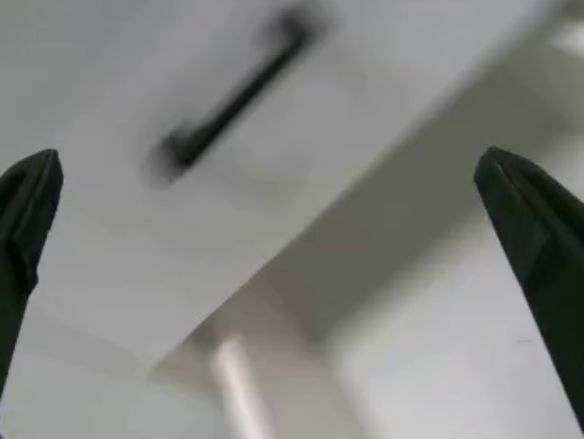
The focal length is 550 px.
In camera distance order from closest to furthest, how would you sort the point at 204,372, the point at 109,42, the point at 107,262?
the point at 109,42, the point at 107,262, the point at 204,372

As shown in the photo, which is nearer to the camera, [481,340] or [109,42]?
[109,42]

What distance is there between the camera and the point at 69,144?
0.228 meters

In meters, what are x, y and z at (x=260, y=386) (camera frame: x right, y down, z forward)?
(-0.023, 0.114, 0.378)

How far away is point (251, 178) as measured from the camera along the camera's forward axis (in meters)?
0.268

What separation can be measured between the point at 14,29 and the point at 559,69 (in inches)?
10.03

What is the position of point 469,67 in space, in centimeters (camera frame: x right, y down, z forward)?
(8.4, -7.2, 26.9)

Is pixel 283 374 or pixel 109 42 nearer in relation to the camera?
pixel 109 42

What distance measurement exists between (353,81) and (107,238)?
14.0 cm

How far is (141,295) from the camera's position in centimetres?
29.5

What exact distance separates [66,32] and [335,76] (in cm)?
11.6

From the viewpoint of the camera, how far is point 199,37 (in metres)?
0.218

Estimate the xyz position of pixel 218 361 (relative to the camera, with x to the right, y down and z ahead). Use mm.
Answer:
(-48, 92, 353)

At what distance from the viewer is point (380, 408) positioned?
1.463 feet

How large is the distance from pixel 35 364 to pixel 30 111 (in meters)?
0.162

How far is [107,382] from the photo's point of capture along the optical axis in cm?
33.0

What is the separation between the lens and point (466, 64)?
26.7cm

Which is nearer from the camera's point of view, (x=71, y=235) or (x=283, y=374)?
(x=71, y=235)

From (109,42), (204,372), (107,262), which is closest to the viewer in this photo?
(109,42)

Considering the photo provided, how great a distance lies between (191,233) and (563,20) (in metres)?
0.206

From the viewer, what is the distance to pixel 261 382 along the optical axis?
14.88 inches

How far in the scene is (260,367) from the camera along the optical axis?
373 mm
